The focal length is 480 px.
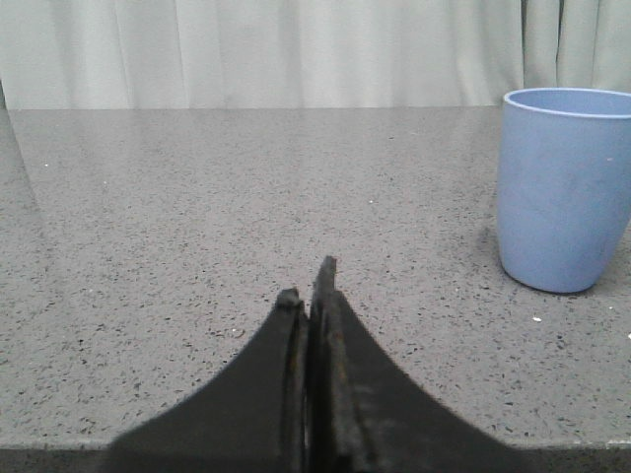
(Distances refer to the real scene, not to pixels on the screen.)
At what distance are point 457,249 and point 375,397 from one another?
274 millimetres

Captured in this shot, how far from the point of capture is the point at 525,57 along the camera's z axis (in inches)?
28.95

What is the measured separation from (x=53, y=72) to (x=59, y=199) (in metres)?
0.423

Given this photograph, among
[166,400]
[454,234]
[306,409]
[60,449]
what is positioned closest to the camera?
[306,409]

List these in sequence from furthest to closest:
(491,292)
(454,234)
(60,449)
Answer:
(454,234), (491,292), (60,449)

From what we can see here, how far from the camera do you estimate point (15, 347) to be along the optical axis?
243 mm

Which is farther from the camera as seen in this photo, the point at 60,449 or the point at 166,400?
the point at 166,400

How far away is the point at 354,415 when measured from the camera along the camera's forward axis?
6.7 cm

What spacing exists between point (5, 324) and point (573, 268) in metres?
0.311

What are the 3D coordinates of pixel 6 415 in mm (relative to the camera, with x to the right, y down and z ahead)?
(-129, 84, 202)

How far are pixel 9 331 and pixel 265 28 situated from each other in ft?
1.894

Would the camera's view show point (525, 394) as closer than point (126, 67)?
Yes

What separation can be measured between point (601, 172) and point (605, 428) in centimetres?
11.8

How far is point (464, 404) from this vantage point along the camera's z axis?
205mm

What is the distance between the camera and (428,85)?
75.5 cm

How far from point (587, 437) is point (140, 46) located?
737mm

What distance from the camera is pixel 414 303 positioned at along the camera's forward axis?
273mm

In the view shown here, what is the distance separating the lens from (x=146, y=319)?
26.2cm

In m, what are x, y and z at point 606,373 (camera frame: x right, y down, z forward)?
(0.131, 0.072, 0.220)

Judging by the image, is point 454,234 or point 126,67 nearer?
point 454,234

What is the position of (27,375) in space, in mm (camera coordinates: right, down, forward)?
(-133, 74, 224)

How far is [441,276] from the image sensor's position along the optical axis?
29.9cm

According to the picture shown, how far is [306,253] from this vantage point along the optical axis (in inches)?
12.88
